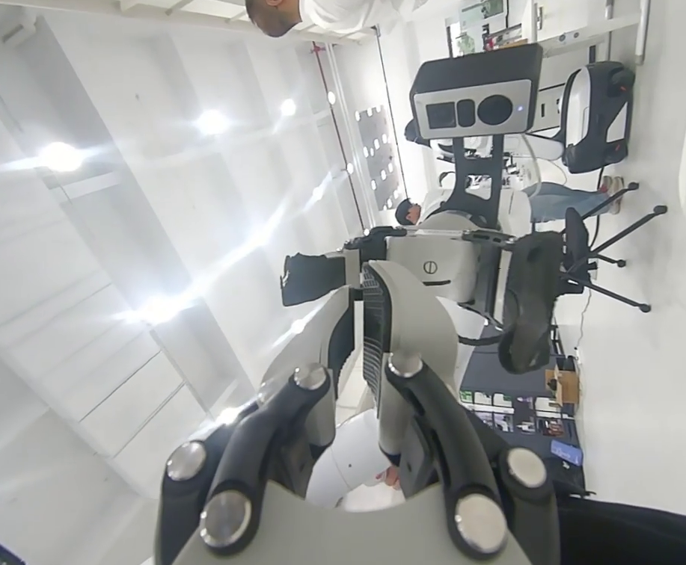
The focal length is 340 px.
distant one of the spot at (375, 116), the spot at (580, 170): The spot at (375, 116).
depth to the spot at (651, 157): 2.0 meters.
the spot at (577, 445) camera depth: 3.7 meters.
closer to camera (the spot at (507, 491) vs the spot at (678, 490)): The spot at (507, 491).
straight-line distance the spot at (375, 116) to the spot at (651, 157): 4.4 meters.
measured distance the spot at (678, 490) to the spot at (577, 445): 2.2 meters.
